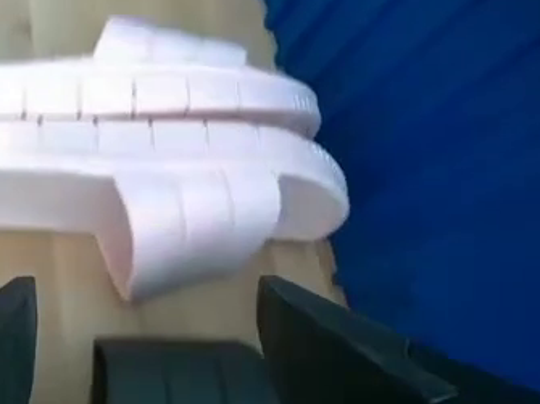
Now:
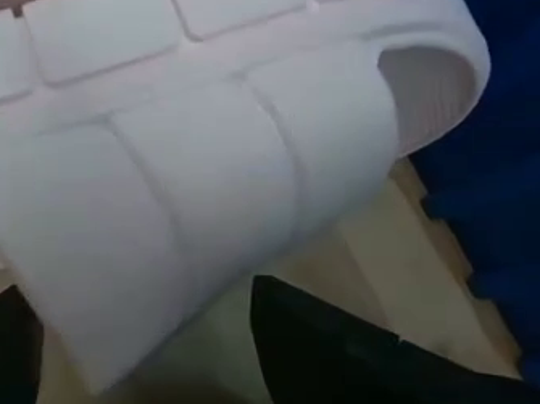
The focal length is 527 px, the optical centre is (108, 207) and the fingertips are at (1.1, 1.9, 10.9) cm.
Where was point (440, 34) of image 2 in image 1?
[310, 173]
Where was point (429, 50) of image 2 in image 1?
[304, 179]
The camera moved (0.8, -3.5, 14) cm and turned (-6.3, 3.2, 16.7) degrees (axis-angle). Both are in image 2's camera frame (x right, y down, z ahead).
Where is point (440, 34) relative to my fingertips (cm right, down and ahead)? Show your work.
Match in image 1: (310, 173)
Lens distortion: small
Corrected for the turn = (310, 173) rotated by (6.3, -3.2, -16.7) degrees = (254, 63)
Shift in x = 254 - 440 = -186 px
Pixels from centre = 254 - 108 = 146 px
Depth = (focal length * move right - pixels from centre * move ahead) / shift = (527 * 0.8 - 146 * 14) / (-186) = (421.6 - 2044) / (-186) = -1622.4 / (-186) = 8.7 cm
Right of the camera = (x - centre x) * depth / focal length = (440 - 108) * 8.7 / 527 = 5.5 cm
Down from the camera = (y - centre y) * depth / focal length = (34 - 207) * 8.7 / 527 = -2.9 cm
From the fingertips = (right, down, depth) - fingertips = (5.5, -2.9, 8.7) - (1.1, 1.9, 10.9) = (4.4, -4.8, -2.2) cm
Between the fingers? no
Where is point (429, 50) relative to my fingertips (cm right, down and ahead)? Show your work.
Match in image 1: (304, 179)
Lens distortion: small
Corrected for the turn = (304, 179) rotated by (6.3, -3.2, -16.7) degrees = (250, 71)
Shift in x = 250 - 429 = -179 px
Pixels from centre = 250 - 108 = 142 px
Depth = (focal length * move right - pixels from centre * move ahead) / shift = (527 * 0.8 - 142 * 14) / (-179) = (421.6 - 1988) / (-179) = -1566.4 / (-179) = 8.8 cm
Right of the camera = (x - centre x) * depth / focal length = (429 - 108) * 8.8 / 527 = 5.4 cm
Down from the camera = (y - centre y) * depth / focal length = (50 - 207) * 8.8 / 527 = -2.6 cm
From the fingertips = (right, down, depth) - fingertips = (5.4, -2.6, 8.8) - (1.1, 1.9, 10.9) = (4.3, -4.5, -2.1) cm
Between the fingers? no
